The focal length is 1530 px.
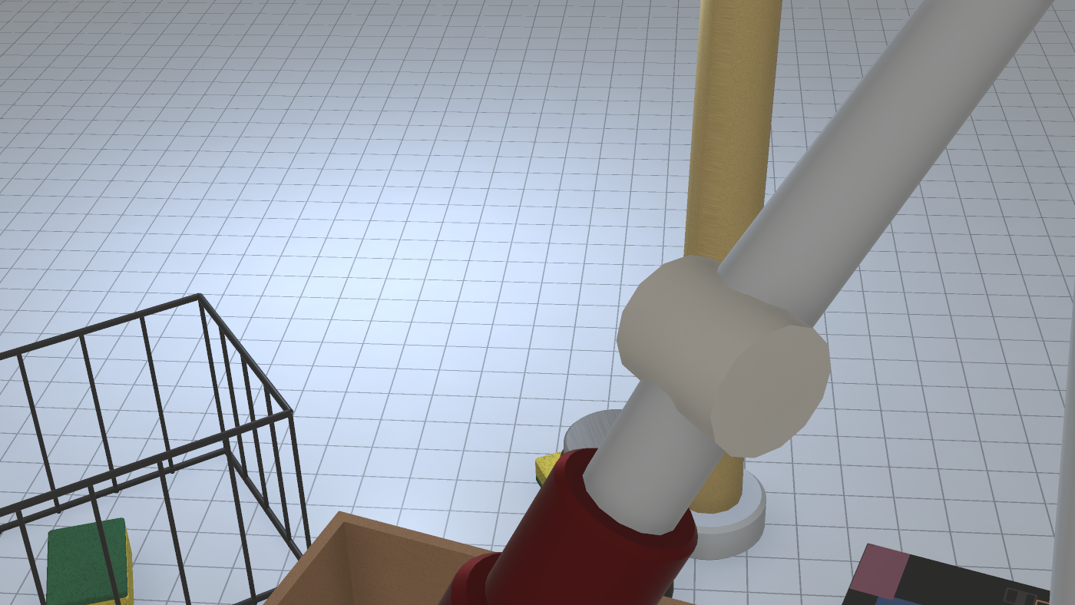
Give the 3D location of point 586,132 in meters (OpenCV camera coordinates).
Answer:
(0.061, -0.214, 1.922)

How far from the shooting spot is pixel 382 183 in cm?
182.0

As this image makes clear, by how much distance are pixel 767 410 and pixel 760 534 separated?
29.46 inches

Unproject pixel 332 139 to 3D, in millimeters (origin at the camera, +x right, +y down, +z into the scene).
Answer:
(-258, -206, 1927)

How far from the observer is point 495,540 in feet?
4.17

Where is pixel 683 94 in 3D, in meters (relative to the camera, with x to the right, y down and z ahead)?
(0.192, -0.274, 2.010)

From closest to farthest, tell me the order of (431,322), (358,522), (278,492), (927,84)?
(927,84)
(358,522)
(278,492)
(431,322)

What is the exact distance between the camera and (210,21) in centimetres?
227.9

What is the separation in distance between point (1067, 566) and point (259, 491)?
710mm

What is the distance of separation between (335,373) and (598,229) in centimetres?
37.8

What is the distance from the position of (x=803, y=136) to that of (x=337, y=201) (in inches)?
22.83

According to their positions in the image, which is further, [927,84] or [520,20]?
[520,20]

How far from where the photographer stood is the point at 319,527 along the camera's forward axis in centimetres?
129.2

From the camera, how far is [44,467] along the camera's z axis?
1.37m

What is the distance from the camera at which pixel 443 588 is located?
1.11 m

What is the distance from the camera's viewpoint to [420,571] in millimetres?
1107

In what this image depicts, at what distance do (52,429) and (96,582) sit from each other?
279 mm

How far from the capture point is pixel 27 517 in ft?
4.28

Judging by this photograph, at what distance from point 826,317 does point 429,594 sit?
1.967 feet

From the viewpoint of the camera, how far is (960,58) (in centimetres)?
55.9

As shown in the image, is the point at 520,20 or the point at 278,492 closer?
the point at 278,492

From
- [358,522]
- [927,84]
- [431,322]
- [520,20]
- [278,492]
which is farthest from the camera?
[520,20]

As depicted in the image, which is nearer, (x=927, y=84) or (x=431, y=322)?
(x=927, y=84)
